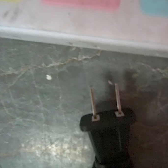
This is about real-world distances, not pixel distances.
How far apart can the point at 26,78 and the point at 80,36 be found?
0.055 m

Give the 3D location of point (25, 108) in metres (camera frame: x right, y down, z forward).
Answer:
(-0.035, 0.014, 0.115)

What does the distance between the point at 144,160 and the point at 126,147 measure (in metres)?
0.020

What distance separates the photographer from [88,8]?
6.9 cm

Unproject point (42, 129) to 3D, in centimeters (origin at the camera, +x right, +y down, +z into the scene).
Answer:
(-2.5, 2.6, 11.2)

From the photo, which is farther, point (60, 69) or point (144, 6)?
point (60, 69)

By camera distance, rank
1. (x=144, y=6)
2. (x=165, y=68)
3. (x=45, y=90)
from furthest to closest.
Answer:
(x=45, y=90) > (x=165, y=68) > (x=144, y=6)

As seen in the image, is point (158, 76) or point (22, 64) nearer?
point (158, 76)

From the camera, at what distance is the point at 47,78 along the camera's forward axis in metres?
0.109

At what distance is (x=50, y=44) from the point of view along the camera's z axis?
107 mm

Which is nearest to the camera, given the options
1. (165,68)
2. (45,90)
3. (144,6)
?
(144,6)

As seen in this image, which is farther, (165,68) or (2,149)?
(2,149)

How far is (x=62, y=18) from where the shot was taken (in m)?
0.073

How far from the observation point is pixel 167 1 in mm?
59

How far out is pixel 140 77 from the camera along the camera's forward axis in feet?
0.300

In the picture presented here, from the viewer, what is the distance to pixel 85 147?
0.342 ft

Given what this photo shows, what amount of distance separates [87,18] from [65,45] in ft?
0.118

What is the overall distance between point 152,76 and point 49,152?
77 mm

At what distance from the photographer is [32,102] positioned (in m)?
0.113

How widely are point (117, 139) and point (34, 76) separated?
0.205 feet

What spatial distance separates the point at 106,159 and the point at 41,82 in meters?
0.058

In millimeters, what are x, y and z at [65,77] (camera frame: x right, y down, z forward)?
(-10, -4, 105)

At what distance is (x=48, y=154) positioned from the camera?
4.42 inches
